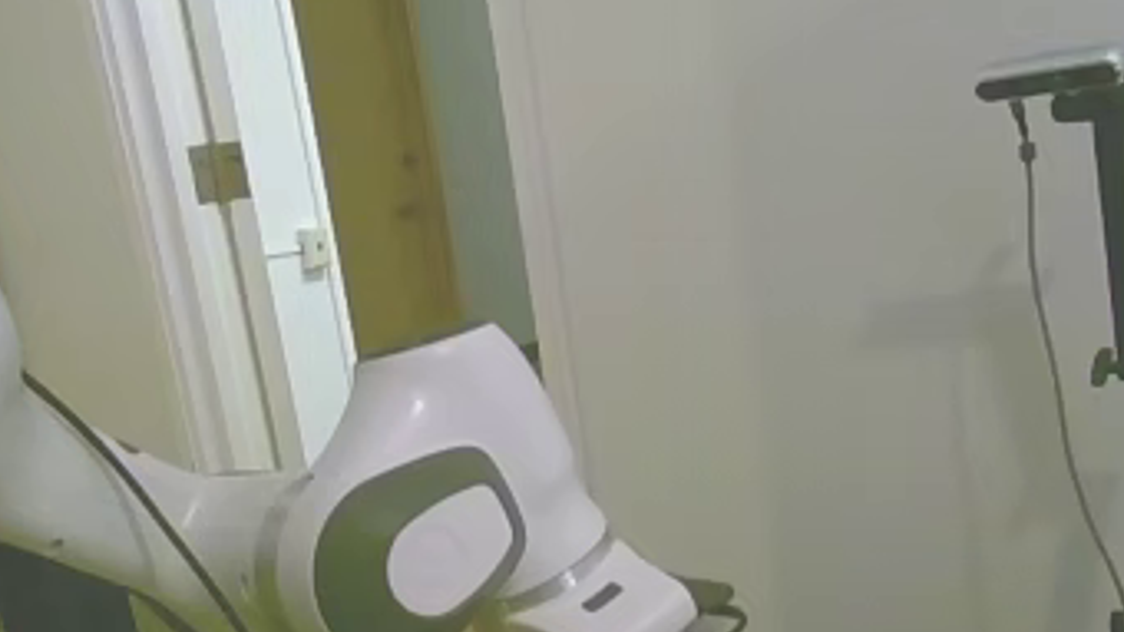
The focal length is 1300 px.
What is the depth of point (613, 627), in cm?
61.6
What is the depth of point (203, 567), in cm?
61.5
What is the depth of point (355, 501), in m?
0.557
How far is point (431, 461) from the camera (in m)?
0.582
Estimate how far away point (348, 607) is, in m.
0.550
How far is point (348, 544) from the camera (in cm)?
54.9
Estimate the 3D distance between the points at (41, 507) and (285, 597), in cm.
11.3
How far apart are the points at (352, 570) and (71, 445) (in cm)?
14.4
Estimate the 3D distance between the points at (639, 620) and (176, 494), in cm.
22.9
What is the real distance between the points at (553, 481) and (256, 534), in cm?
14.2
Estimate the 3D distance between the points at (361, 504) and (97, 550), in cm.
13.2
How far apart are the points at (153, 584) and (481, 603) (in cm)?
16.1
